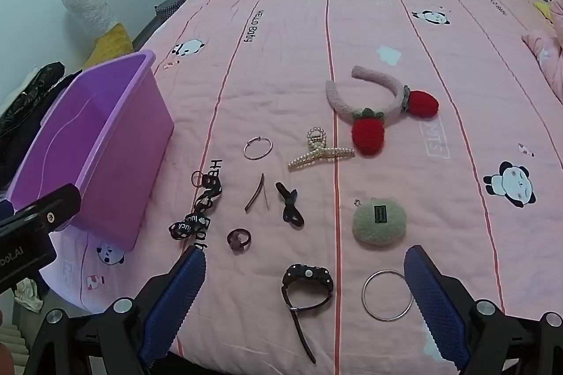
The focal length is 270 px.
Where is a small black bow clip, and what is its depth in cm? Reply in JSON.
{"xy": [292, 215], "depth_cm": 40.6}
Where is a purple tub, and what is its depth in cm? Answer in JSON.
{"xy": [103, 137], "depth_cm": 29.5}
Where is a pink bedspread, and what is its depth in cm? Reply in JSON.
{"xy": [280, 31], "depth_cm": 67.9}
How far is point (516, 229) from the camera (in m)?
0.35
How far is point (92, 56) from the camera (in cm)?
119.8
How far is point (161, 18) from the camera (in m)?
1.66
